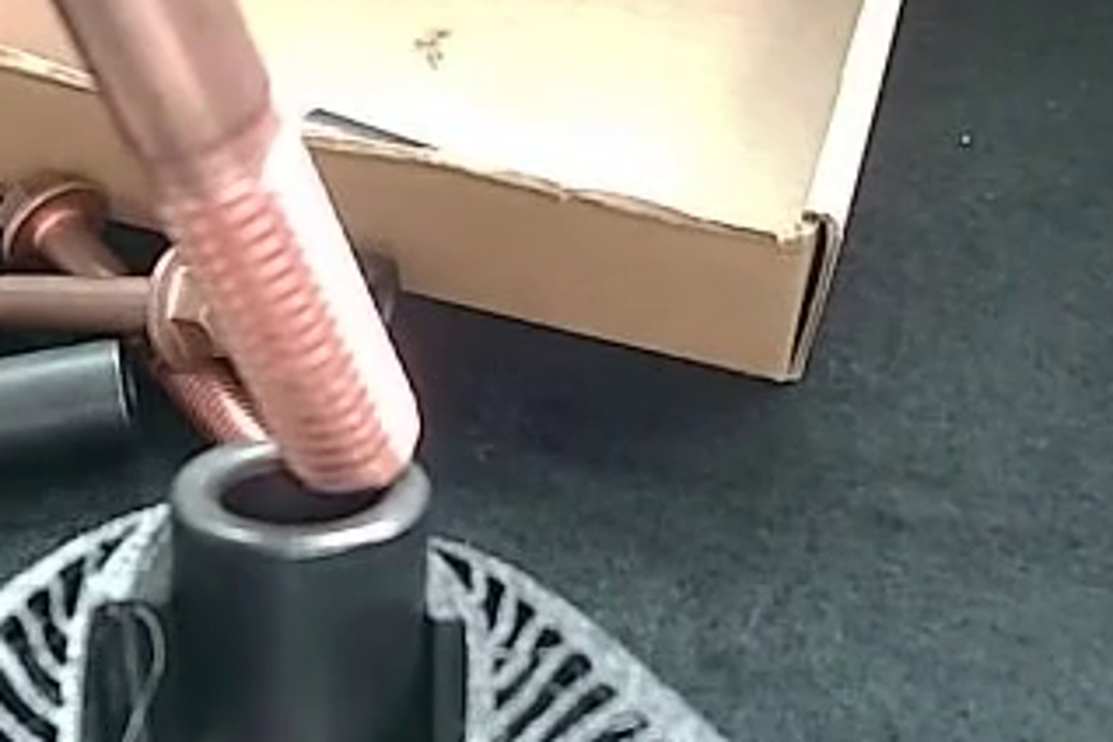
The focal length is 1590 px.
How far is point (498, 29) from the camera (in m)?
0.33
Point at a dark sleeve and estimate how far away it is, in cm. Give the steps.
Position in the image: (299, 740)
Edge pixels: (155, 700), (431, 716)
Span in pixels = √((431 - 155)² + (716 - 700)²) = 276 px
Real span ≈ 2.1 cm
Depth = focal length × real span / span in pixels = 1590 × 2.1 / 276 = 12.1 cm
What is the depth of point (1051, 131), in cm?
30.6
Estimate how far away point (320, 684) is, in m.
0.12
